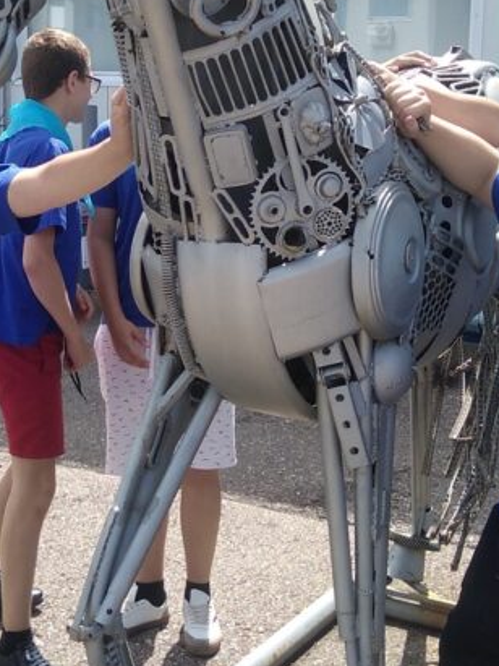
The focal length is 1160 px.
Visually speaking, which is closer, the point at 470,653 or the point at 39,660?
the point at 470,653

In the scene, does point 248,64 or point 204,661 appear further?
point 204,661

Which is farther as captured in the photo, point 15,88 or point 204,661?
point 15,88

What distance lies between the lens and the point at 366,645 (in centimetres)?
228

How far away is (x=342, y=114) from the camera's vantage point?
7.24 ft

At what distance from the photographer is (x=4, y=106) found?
845cm

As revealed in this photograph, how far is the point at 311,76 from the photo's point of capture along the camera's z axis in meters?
2.15

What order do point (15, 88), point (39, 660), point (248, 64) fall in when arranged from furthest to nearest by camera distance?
point (15, 88) > point (39, 660) > point (248, 64)

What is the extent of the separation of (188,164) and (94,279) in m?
1.18

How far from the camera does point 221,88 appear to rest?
2.06 metres

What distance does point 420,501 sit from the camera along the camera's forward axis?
3619 millimetres

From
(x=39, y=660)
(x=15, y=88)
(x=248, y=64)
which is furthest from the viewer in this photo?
(x=15, y=88)

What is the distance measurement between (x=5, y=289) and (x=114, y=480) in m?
1.64

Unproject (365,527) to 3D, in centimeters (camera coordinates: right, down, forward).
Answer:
(22, 38, 227)

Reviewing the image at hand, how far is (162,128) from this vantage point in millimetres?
2112

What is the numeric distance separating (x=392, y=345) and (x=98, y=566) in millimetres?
724

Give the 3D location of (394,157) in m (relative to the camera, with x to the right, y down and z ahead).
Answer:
(0.29, -0.35, 2.33)

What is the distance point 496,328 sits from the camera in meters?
3.15

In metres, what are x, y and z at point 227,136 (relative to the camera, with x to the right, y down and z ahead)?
(-0.04, -0.36, 2.09)

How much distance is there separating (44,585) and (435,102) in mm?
2156

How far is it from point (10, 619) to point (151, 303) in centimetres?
128

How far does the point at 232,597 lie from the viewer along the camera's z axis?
378 cm

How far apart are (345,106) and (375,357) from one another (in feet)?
1.61
